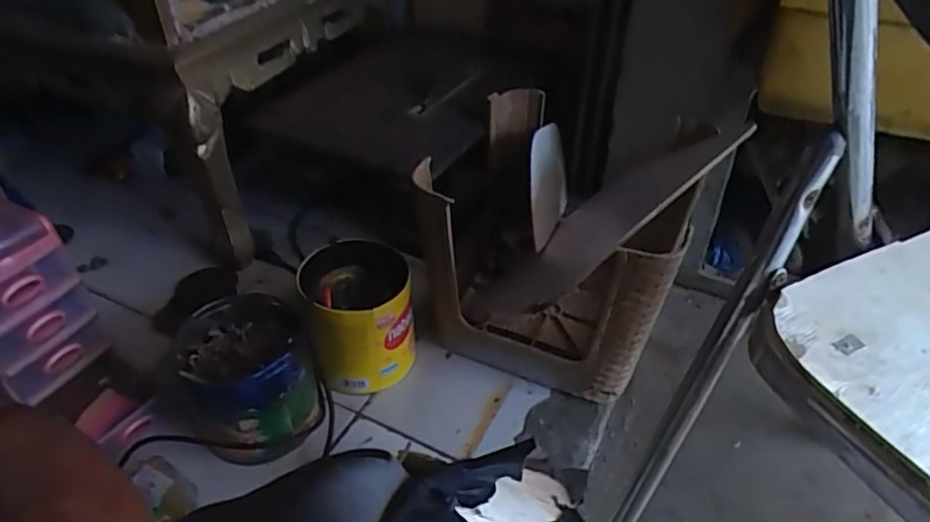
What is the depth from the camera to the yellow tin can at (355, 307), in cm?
85.0
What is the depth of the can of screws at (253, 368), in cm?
78.0
